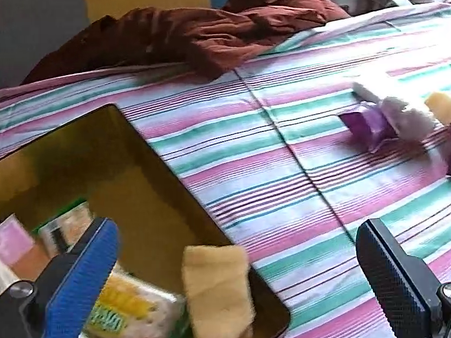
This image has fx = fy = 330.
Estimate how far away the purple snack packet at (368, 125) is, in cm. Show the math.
Real span ≈ 4.8 cm
Edges: (355, 107), (381, 144)
Span in pixels = √((381 − 355)² + (144 − 107)²) = 45 px
Distance = focal length × real span / span in pixels = 330 × 4.8 / 45 = 35.2 cm
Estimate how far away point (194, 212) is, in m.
0.252
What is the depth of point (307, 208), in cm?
28.4
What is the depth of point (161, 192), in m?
0.306
